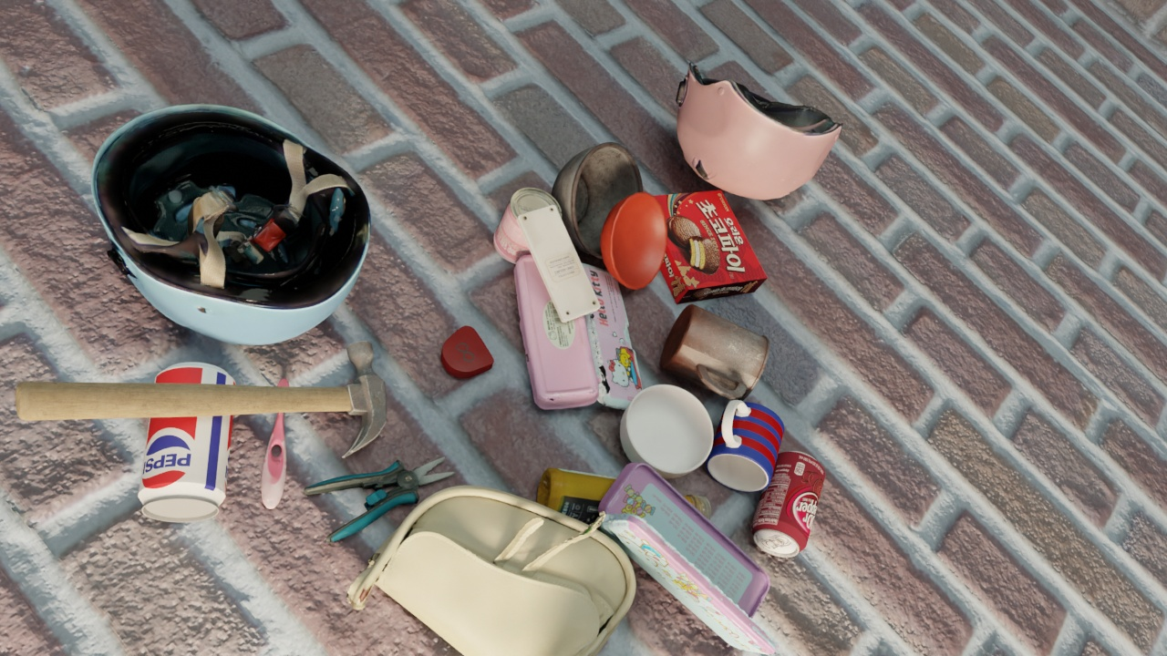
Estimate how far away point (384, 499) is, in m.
0.814
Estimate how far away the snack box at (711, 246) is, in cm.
114.7
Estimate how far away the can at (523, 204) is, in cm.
102.8
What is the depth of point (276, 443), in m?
0.809
